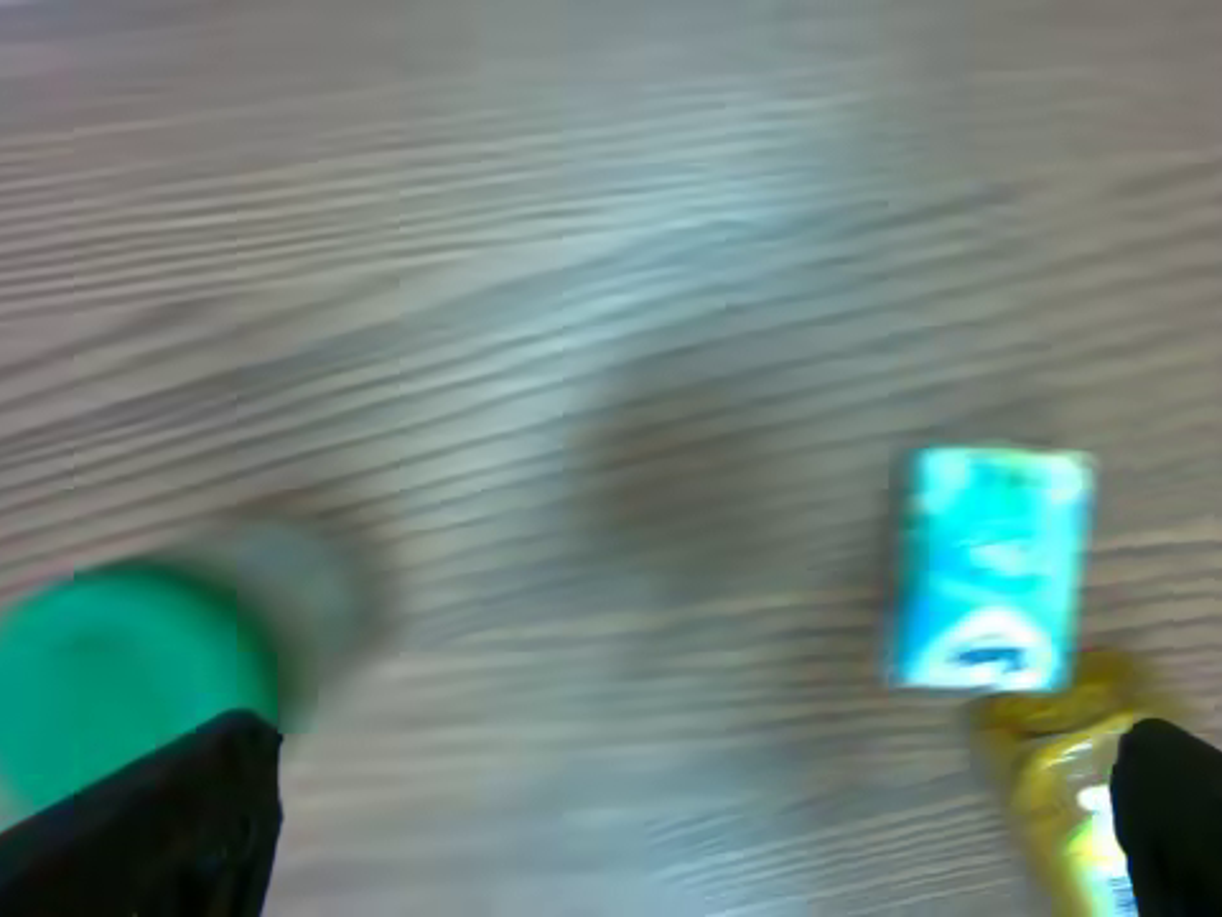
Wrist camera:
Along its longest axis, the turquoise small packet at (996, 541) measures 7.3 cm.
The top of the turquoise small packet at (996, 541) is 2.8 cm above the work surface.
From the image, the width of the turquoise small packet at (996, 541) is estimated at 5.1 cm.
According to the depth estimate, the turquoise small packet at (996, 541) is 24.3 cm from the camera.
